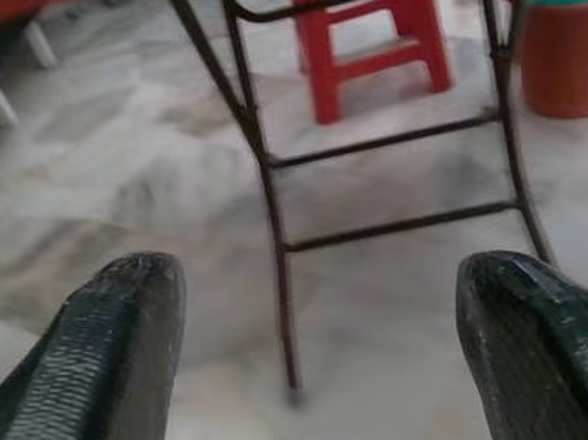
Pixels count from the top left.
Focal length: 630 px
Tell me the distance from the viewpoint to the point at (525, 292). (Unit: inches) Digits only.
3.2
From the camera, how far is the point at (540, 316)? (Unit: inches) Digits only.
2.9
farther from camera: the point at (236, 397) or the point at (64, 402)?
point at (236, 397)
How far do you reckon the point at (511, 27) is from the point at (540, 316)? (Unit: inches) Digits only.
34.2
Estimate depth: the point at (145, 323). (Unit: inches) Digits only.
2.9
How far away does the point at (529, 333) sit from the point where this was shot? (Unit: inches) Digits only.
3.0
